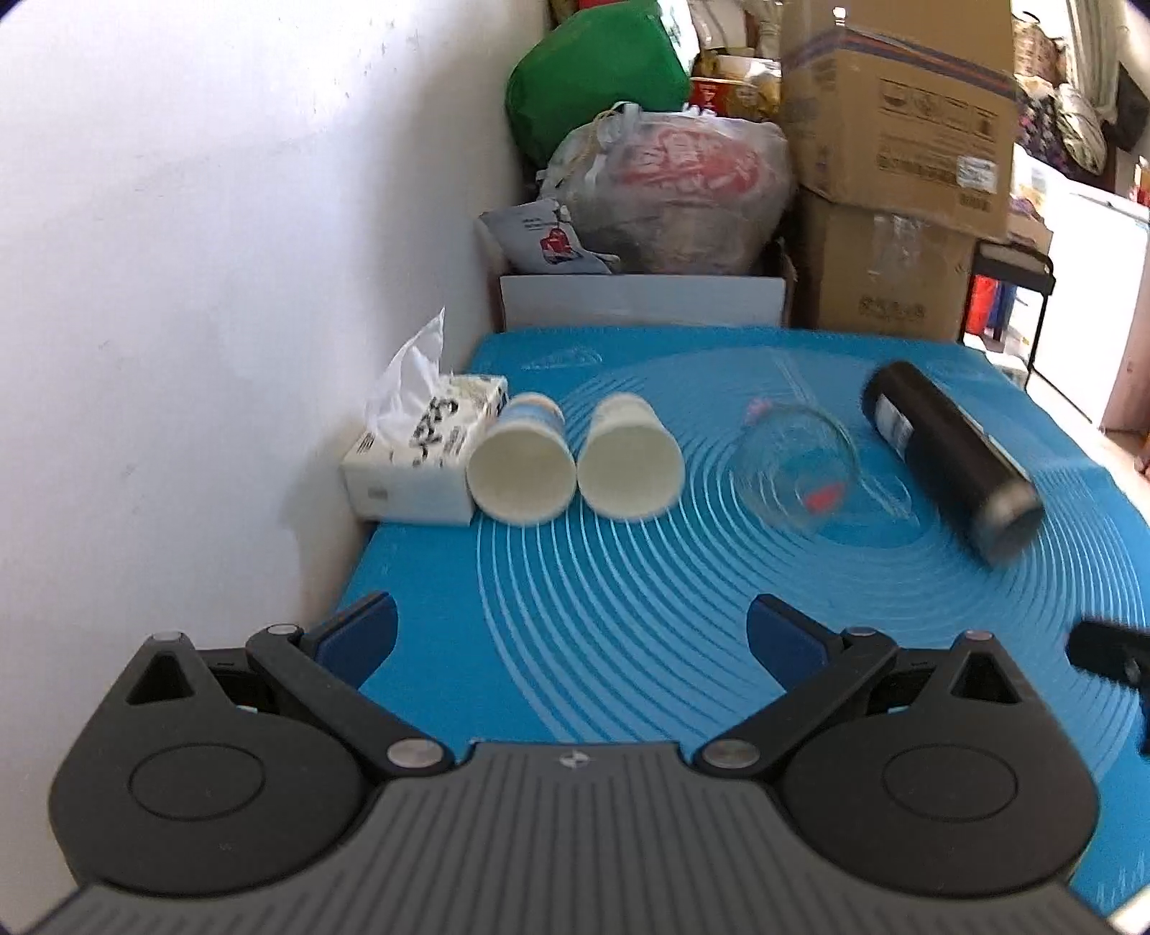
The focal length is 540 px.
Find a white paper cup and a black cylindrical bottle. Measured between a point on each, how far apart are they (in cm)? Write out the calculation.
White paper cup: pixel (521, 472), depth: about 34.2 cm
Black cylindrical bottle: pixel (980, 488), depth: about 27.8 cm
Offset in the image plane: about 29.7 cm
Depth offset = 34.2 - 27.8 = 6.4 cm
Straight-line distance = sqrt(offset in the image plane^2 + depth offset^2) = sqrt(29.7^2 + 6.4^2) = 30.4 cm
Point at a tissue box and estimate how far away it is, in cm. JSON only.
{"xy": [417, 482], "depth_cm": 33.8}
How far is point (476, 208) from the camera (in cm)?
60.6
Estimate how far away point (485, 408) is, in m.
0.388
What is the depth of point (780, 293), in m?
0.613
